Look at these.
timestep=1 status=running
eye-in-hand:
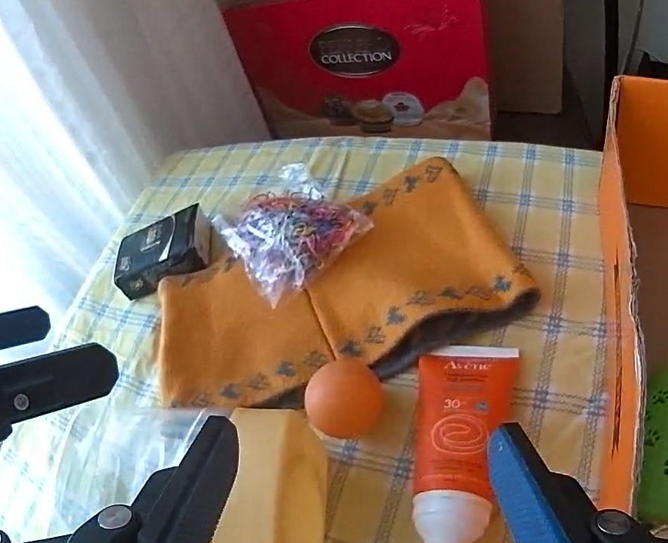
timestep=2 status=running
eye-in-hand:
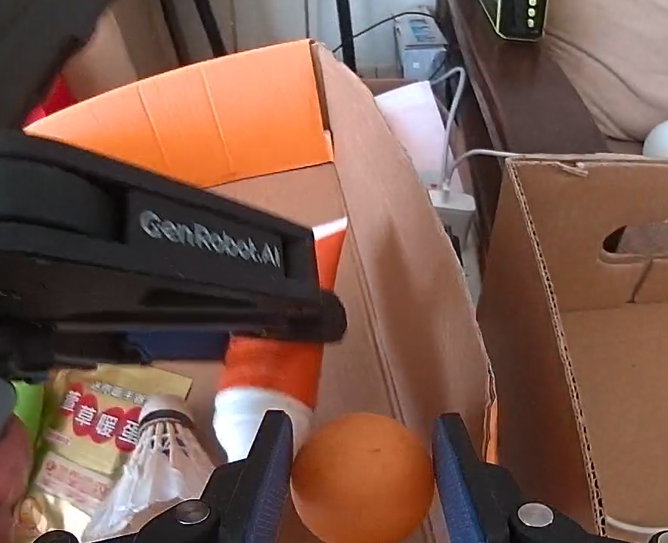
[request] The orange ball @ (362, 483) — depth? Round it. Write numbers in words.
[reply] ten centimetres
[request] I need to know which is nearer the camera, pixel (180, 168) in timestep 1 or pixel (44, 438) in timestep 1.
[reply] pixel (44, 438) in timestep 1
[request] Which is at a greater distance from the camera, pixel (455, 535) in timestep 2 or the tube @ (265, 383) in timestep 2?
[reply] the tube @ (265, 383) in timestep 2
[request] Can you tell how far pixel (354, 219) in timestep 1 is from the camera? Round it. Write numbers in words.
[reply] twenty-nine centimetres
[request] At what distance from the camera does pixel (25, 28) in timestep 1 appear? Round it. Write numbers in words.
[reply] twenty-nine centimetres
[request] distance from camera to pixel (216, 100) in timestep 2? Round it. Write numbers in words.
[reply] twenty-eight centimetres
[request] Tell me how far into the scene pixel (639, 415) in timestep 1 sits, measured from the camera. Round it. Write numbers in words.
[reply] eleven centimetres
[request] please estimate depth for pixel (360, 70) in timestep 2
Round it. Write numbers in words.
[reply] ninety-seven centimetres
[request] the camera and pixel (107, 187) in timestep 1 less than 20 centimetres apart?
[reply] nope
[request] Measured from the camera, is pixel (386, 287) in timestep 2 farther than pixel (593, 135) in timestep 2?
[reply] nope
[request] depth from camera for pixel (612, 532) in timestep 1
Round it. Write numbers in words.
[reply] six centimetres
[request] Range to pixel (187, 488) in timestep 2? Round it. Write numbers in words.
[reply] fourteen centimetres
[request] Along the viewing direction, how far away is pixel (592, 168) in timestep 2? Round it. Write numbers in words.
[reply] twenty-two centimetres
